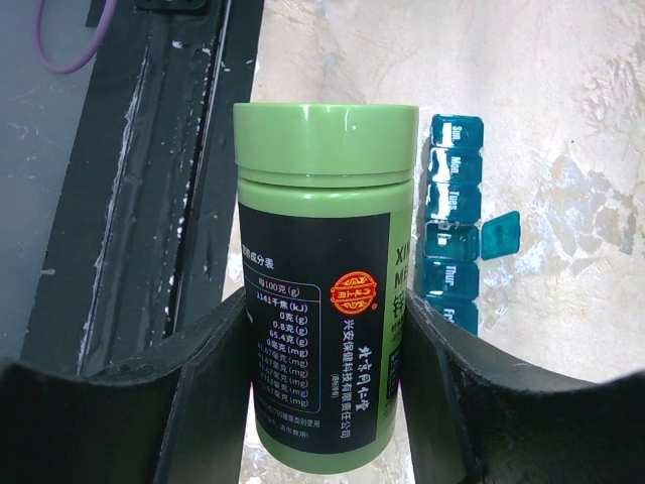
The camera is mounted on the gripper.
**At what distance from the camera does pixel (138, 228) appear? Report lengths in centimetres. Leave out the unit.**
32.5

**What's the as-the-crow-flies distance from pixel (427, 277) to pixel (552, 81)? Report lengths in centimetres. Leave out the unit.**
20.9

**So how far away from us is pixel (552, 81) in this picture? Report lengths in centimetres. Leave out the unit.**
33.3

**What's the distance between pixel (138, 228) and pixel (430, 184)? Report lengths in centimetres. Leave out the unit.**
23.7

